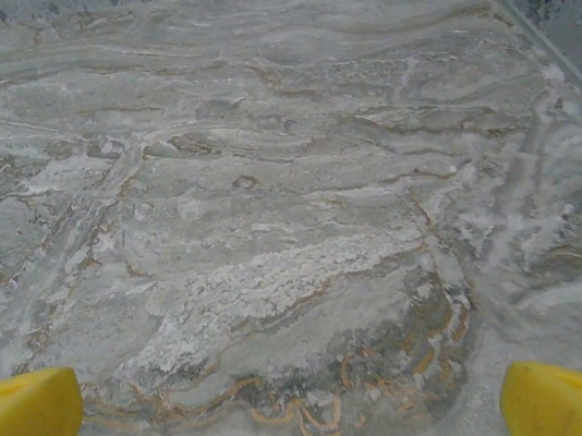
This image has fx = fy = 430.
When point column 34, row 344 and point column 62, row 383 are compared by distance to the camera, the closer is point column 62, row 383.
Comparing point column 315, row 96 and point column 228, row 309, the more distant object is point column 315, row 96.
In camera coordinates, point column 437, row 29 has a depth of 35 cm.
